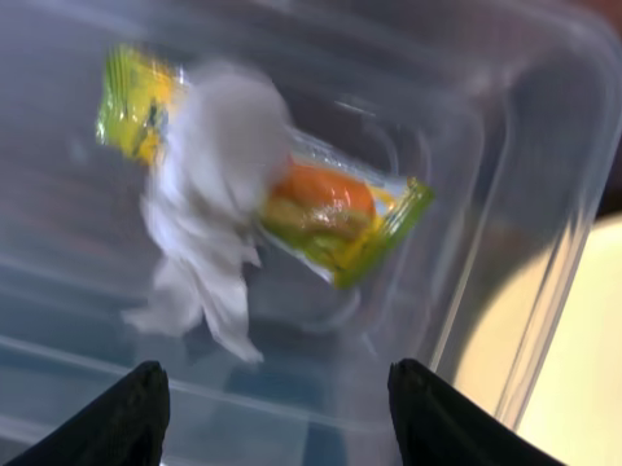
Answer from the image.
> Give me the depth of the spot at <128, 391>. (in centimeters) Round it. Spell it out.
seven centimetres
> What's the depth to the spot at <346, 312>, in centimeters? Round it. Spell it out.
twenty centimetres
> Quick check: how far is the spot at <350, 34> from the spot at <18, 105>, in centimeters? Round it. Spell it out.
fifteen centimetres
